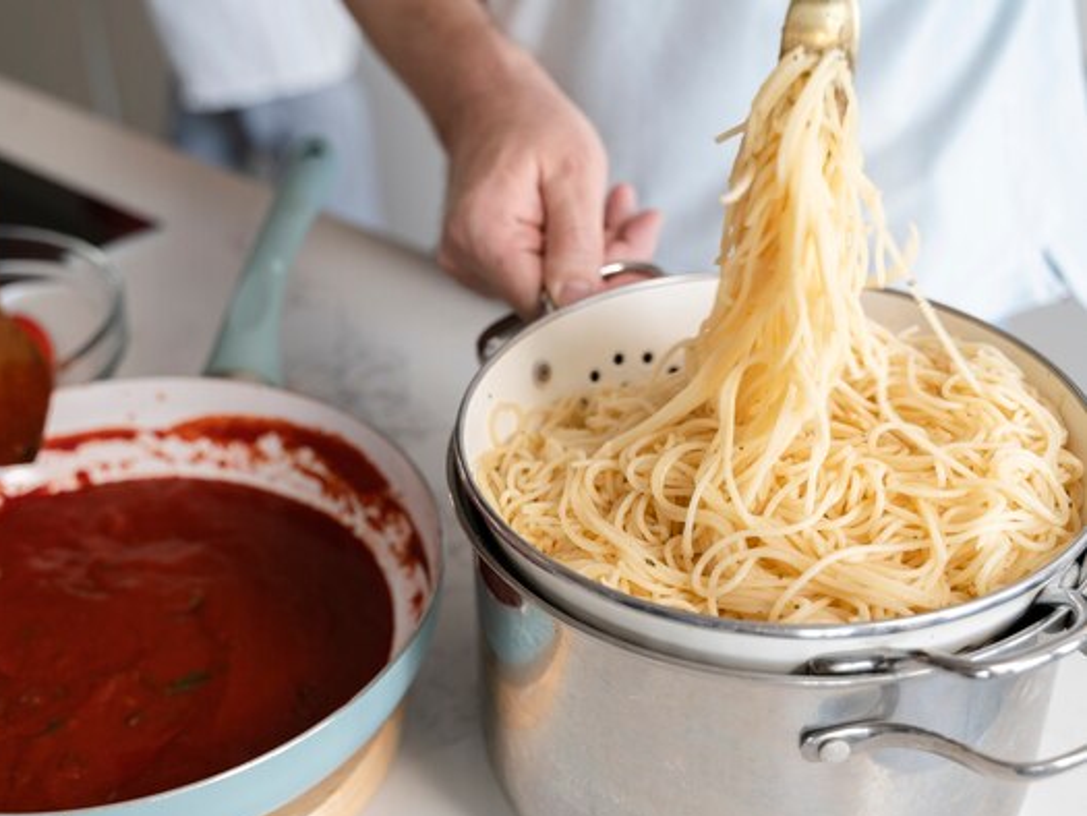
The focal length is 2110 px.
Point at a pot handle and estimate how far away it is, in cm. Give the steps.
Pixel: (272, 268)
Endpoints: (234, 375), (317, 139)
Size in pixels = √((317 - 234)² + (375 - 139)²) = 250 px
True size ≈ 13.0 cm
Distance from the camera = focal length · true size / size in pixels = 2110 · 13.0 / 250 = 109.7 cm
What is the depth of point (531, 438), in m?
0.905
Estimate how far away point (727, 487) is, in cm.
82.7
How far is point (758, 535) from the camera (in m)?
0.808
